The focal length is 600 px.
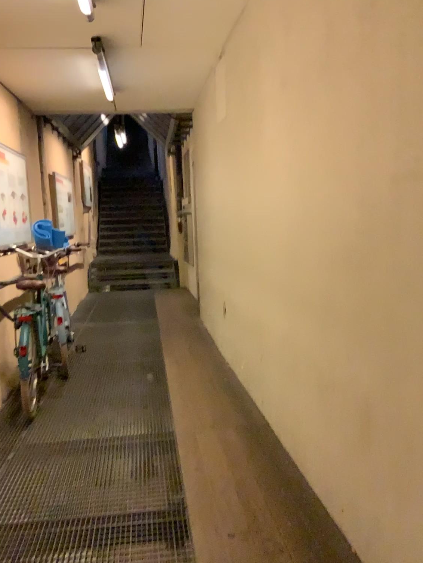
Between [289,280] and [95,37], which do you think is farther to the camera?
[95,37]

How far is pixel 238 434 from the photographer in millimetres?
3585

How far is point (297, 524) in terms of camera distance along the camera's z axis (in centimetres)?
249

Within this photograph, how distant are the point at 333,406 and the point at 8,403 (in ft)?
8.56

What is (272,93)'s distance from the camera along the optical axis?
321cm

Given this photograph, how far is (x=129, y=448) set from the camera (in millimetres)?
3418

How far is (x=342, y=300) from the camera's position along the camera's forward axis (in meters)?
2.28

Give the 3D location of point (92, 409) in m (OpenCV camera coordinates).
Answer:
(-0.83, 0.90, 4.17)

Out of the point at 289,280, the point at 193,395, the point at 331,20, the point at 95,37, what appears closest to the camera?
the point at 331,20

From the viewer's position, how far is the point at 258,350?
388cm

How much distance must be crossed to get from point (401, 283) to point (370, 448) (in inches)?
25.1

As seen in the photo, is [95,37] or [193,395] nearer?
[95,37]

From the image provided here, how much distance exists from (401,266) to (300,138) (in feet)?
3.83

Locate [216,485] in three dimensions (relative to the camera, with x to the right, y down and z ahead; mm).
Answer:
(23, 1000, 2895)

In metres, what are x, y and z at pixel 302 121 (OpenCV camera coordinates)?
(0.41, -0.72, 2.70)

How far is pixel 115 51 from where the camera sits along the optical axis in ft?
14.4

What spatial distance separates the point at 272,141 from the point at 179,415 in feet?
6.24

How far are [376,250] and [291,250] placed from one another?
104 centimetres

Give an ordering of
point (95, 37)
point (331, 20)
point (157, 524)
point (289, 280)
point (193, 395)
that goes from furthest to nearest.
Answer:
point (193, 395) > point (95, 37) > point (289, 280) > point (157, 524) > point (331, 20)

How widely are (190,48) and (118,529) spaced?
3.37 meters

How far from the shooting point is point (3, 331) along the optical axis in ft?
14.3

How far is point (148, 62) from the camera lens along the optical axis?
4761 mm

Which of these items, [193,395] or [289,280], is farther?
[193,395]
